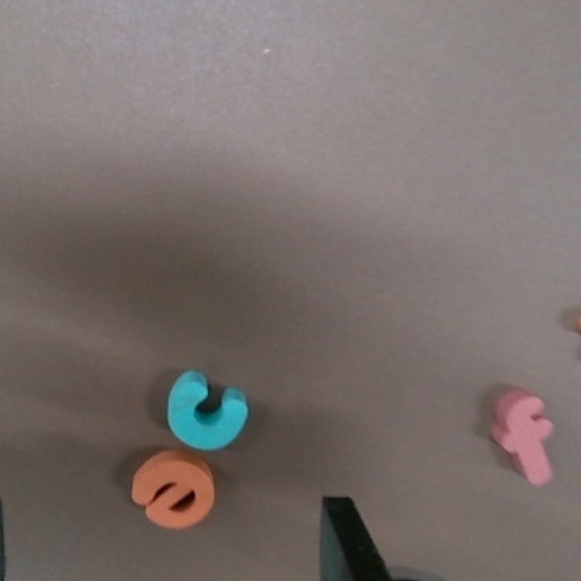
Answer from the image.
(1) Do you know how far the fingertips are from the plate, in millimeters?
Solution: I can't find the plate in this picture.
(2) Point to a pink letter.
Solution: (522,432)
